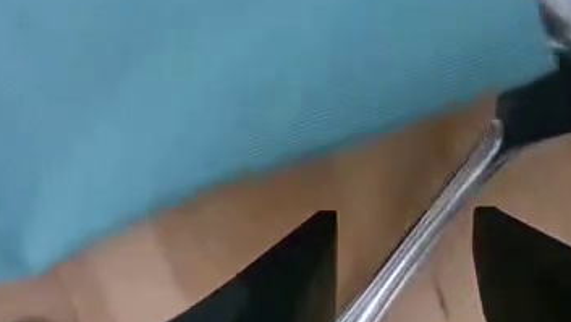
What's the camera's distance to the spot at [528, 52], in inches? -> 3.9 in
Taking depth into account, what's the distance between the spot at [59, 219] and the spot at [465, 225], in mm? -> 89 mm
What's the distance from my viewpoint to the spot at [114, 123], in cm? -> 11.6 cm
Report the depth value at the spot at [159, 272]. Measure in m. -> 0.124 m
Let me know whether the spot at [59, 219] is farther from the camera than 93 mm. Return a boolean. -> true
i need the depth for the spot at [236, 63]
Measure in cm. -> 11.0 cm
